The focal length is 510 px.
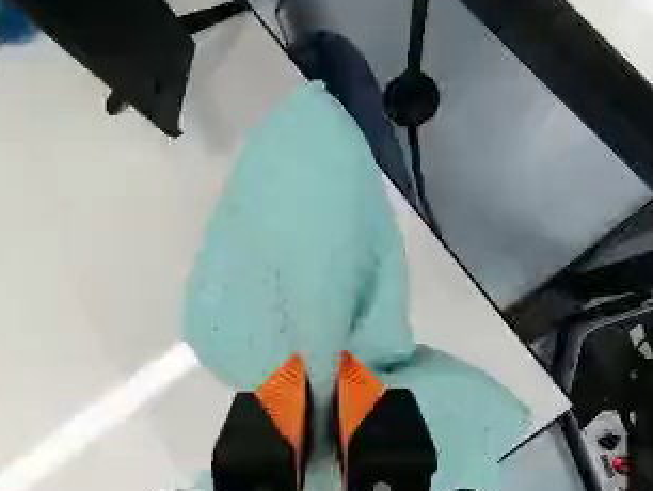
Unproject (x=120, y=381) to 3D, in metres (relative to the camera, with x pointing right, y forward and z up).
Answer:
(-0.172, 0.412, -0.113)

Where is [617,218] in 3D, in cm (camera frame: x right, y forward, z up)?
(63.1, 112.6, 5.5)

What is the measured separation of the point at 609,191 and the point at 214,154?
1001 mm

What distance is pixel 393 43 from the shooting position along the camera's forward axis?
4.089ft

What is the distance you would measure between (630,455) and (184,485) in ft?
2.810

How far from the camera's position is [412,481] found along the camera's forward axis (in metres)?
0.122

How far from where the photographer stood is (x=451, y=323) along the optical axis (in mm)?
386

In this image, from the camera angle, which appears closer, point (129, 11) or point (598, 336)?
point (129, 11)

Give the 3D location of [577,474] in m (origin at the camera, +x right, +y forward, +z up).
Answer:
(0.524, 1.038, -0.481)

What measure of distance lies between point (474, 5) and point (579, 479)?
1.009m

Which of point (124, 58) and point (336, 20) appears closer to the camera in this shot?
point (124, 58)

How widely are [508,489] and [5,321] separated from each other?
1012 mm

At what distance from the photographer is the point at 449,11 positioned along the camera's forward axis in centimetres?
125.1

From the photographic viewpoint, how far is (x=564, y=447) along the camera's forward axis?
3.448 feet

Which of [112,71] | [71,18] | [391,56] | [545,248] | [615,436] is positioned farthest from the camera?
[391,56]

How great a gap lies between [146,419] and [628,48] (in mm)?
402

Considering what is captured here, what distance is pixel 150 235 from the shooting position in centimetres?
43.0

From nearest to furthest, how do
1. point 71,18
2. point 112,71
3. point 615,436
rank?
point 71,18 < point 112,71 < point 615,436

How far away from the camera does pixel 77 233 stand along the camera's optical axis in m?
0.439

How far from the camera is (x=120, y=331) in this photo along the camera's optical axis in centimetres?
41.9

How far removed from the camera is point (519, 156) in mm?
1176

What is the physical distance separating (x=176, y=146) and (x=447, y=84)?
3.041 ft

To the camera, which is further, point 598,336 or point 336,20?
point 336,20
